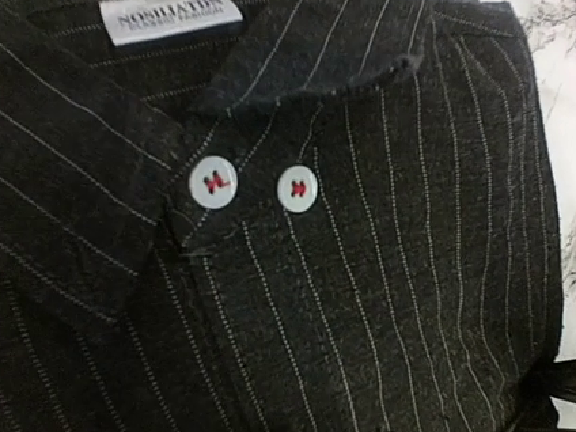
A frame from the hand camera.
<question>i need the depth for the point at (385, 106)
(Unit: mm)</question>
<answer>125 millimetres</answer>
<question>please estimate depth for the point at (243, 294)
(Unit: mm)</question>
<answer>107 millimetres</answer>
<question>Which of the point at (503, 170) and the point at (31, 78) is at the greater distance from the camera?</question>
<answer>the point at (503, 170)</answer>
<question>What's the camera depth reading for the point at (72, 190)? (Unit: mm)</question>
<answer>94 millimetres</answer>
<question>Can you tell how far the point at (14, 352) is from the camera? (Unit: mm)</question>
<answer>88 millimetres</answer>
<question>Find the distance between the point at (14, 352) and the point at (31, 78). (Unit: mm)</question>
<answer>61 millimetres</answer>
